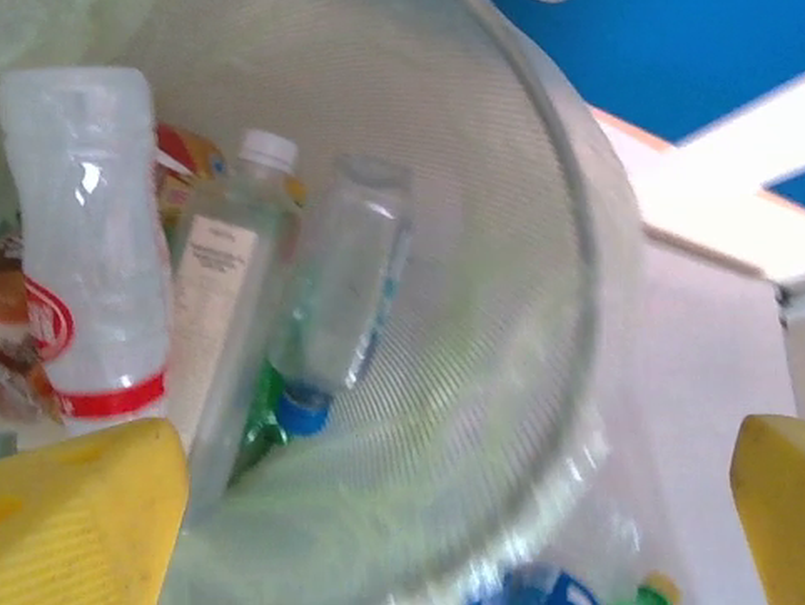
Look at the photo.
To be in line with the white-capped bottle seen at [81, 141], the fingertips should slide 14.8 centimeters left.
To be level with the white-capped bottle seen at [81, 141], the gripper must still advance 17.4 centimeters.
